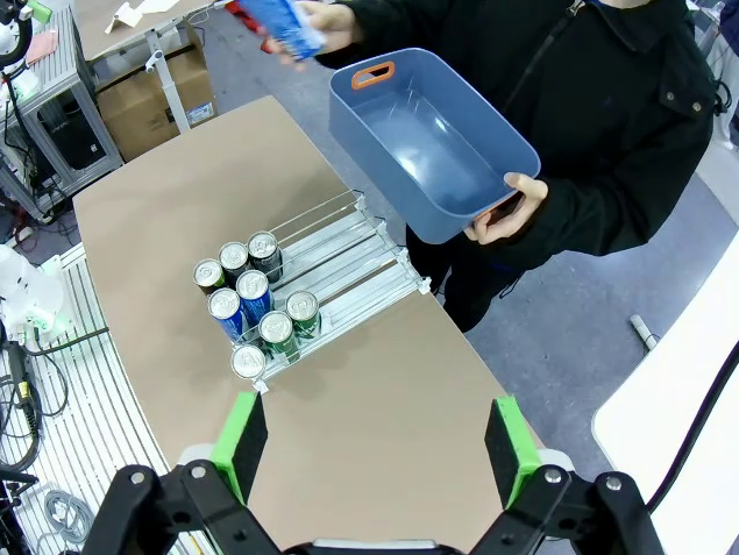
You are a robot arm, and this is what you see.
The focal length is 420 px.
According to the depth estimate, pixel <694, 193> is 226 cm from the camera.
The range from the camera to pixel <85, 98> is 140 cm.
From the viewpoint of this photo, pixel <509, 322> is 178 cm away.
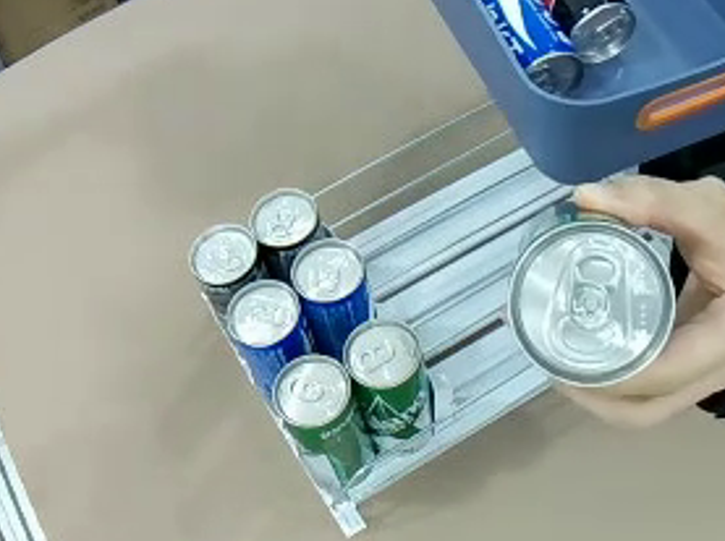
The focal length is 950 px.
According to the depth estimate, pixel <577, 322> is 35 cm from the camera.
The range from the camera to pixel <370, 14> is 99 cm.
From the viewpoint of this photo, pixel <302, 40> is 98 cm away.
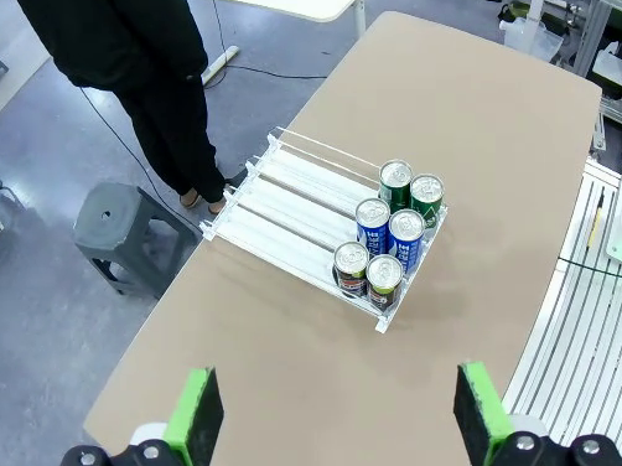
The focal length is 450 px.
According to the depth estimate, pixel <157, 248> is 182 cm from the camera.
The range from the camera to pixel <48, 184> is 217 cm.
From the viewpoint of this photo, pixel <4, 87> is 274 cm away.
